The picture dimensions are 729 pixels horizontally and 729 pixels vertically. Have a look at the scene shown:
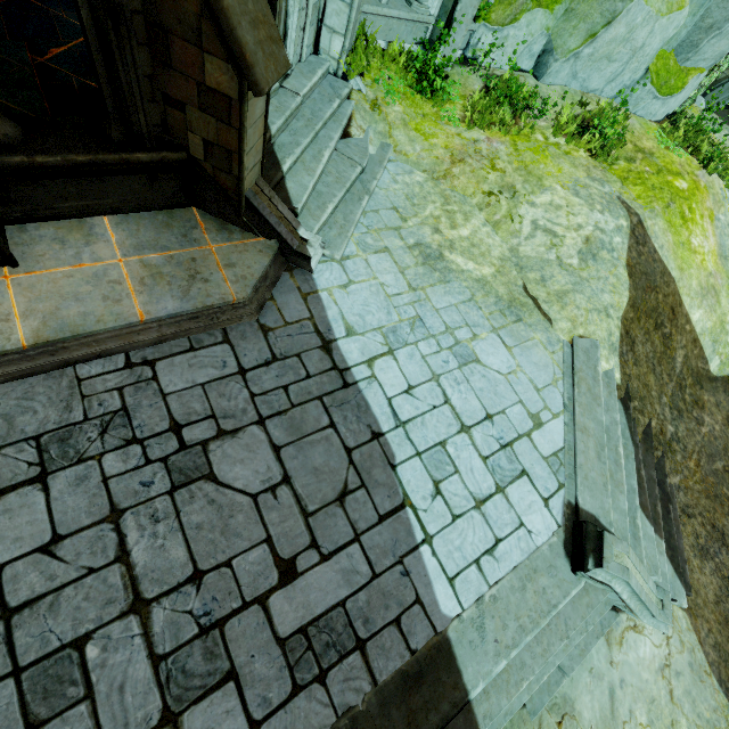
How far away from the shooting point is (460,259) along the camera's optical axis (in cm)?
715

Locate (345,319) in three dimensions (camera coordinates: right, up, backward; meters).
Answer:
(-0.29, 0.70, -5.66)

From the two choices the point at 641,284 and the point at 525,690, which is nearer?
the point at 525,690

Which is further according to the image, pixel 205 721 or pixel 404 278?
pixel 404 278

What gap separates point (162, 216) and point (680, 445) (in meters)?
10.9

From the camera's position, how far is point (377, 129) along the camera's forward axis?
7.96 meters

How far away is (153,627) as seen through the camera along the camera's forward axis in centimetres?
343

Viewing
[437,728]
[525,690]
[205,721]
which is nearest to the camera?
[205,721]

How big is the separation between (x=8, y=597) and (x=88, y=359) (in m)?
2.36

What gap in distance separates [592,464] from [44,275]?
800 cm

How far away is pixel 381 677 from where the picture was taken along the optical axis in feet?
12.5

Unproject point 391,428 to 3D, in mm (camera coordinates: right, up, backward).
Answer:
(374, -899, -5090)

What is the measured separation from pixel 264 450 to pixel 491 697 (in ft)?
12.3

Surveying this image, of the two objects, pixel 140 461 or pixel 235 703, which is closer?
pixel 235 703

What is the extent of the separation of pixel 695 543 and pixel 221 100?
424 inches

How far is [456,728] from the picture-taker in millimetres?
3826

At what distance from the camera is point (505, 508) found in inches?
200

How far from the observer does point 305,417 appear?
477cm

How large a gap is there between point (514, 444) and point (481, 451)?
2.07ft

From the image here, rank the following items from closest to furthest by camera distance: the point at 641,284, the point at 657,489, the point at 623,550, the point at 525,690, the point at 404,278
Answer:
the point at 525,690, the point at 623,550, the point at 404,278, the point at 657,489, the point at 641,284

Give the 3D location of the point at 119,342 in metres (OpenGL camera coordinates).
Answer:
(-2.95, 0.27, -4.39)

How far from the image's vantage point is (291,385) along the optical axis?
490 centimetres

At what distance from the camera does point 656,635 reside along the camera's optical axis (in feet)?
18.8
